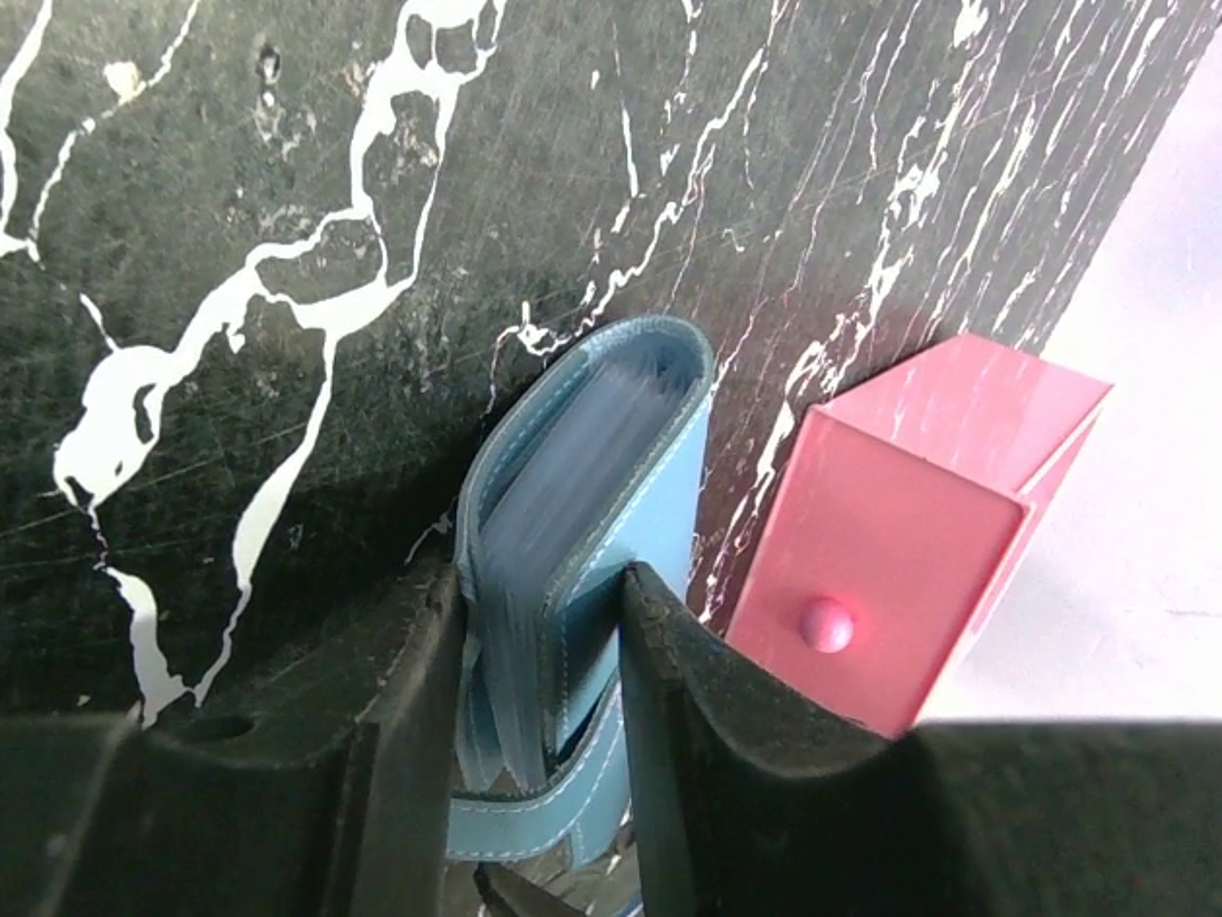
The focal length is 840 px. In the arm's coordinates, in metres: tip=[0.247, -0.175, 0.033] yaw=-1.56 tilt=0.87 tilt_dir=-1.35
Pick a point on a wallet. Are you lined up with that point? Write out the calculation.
Wallet: pixel (583, 480)
Going straight down, the gripper lands at: (456, 518)
Error right in the image: about 0.009 m
Error up in the image: about 0.016 m
Image right, in the arm's axes = (cos(yaw), sin(yaw)) = (cos(-1.56), sin(-1.56)) = (0.011, -1.000)
Image up, in the arm's axes = (-sin(yaw), cos(yaw)) = (1.000, 0.011)
Move = error right * image right + error up * image up = 0.009 * (0.011, -1.000) + 0.016 * (1.000, 0.011) = (0.016, -0.009) m
Target = tip + move = (0.247, -0.175) + (0.016, -0.009) = (0.263, -0.184) m
Distance to move = sqrt(0.016^2 + (-0.009)^2) = 0.018 m
Lined up (within 0.02 m)? 0.018 < 0.02, so yes
